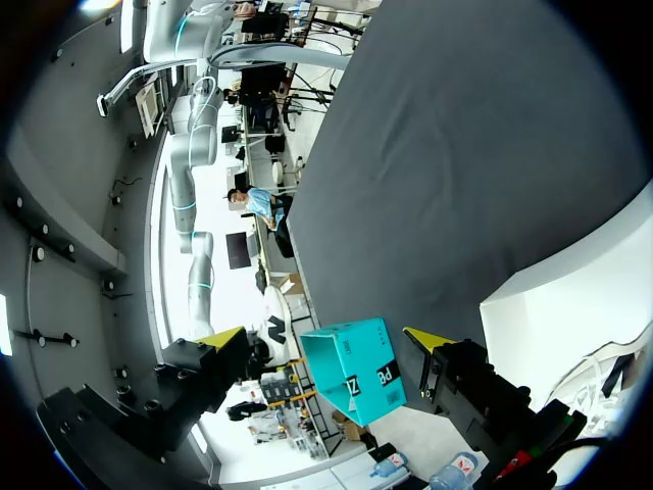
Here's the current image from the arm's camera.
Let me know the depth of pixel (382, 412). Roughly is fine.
45 cm.

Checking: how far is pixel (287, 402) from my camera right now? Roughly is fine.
233 cm.

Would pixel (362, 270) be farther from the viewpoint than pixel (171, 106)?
No.

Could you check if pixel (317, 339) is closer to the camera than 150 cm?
Yes.

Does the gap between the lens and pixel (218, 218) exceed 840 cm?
No.

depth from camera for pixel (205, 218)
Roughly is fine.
336 cm.

